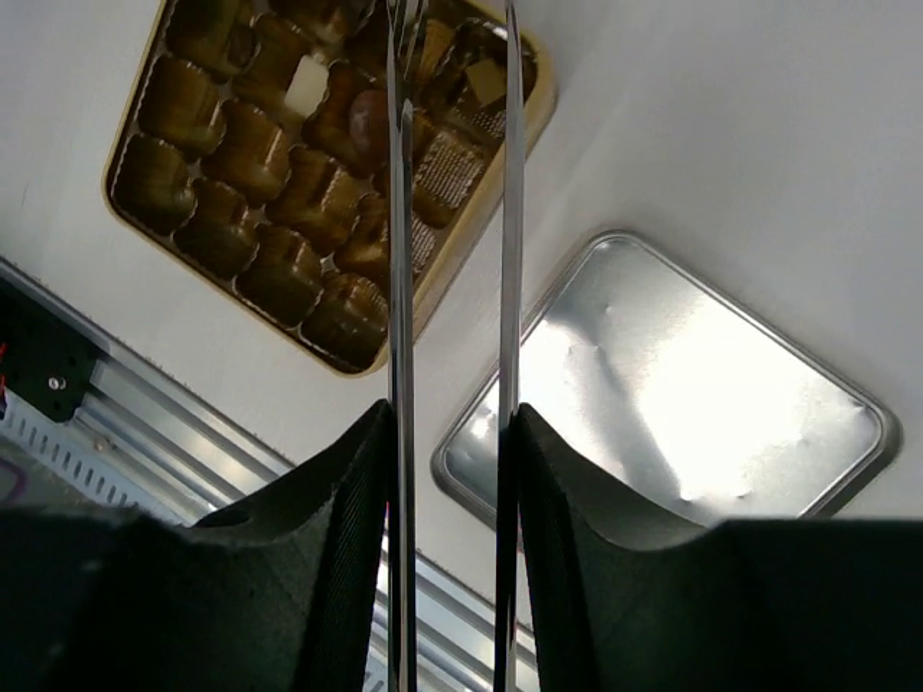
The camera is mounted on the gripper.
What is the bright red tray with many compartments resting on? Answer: The tray with many compartments is golden brown rather than bright red, and it rests on a pale surface.
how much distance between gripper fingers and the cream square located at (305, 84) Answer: The gap between the jaw tips and the cream square located at (305, 84) is about 22.1 cm.
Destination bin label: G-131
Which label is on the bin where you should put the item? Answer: The destination bin label is G-131.
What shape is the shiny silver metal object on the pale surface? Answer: It is a rectangle with rounded corners.
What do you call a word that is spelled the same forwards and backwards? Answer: A word spelled the same in both directions is called a palindrome.
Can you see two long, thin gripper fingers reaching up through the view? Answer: Yes, two long, thin fingers reach up through the middle of the view.
